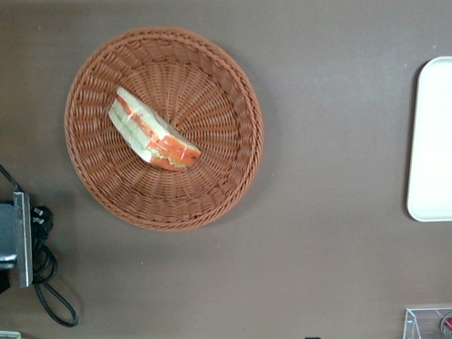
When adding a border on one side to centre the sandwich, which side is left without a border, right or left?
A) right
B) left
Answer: A
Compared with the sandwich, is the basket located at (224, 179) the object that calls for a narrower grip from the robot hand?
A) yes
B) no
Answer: B
